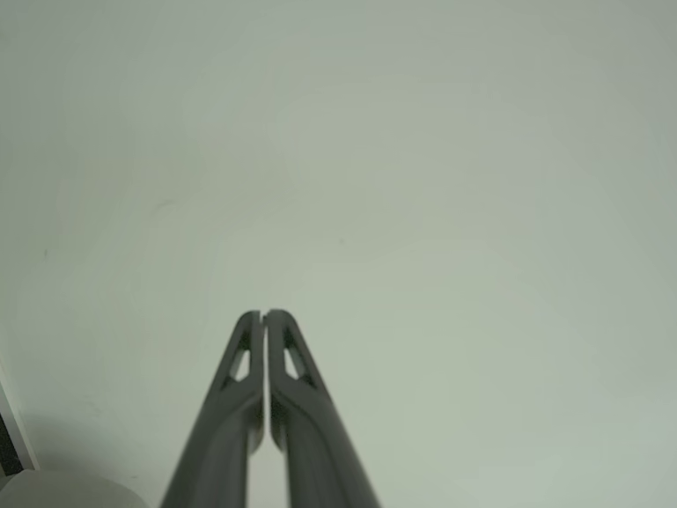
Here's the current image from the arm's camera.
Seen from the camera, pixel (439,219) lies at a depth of 620 millimetres.
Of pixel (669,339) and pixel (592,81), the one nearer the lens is pixel (592,81).
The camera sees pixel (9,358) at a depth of 604 millimetres.
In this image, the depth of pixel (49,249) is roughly 544 millimetres.
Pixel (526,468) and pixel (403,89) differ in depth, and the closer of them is pixel (403,89).
